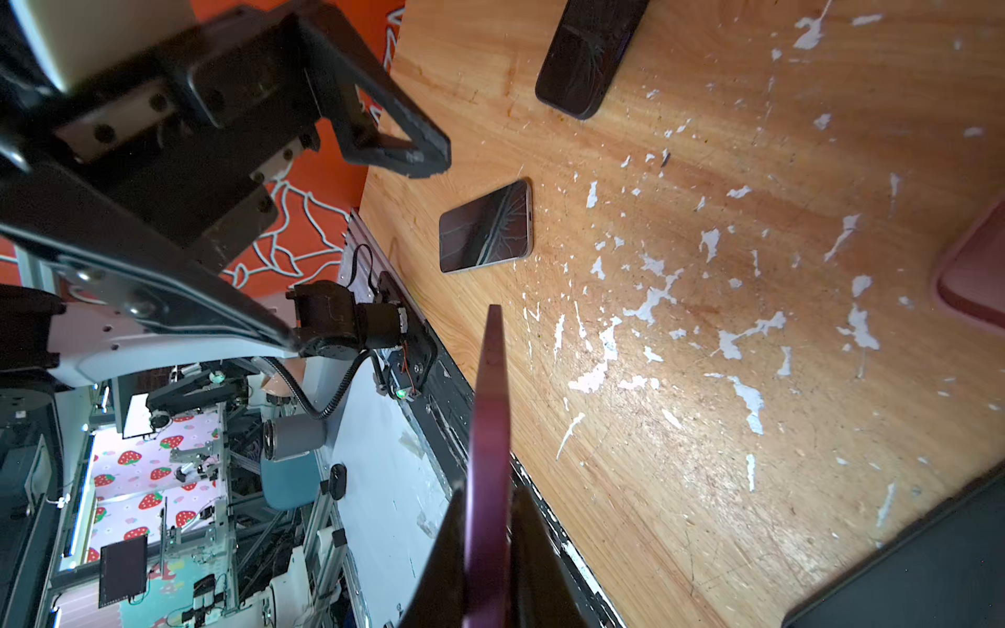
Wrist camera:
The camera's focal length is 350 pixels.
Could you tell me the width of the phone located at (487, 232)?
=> 7 centimetres or so.
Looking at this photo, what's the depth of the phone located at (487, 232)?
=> Roughly 37 centimetres from the viewpoint.
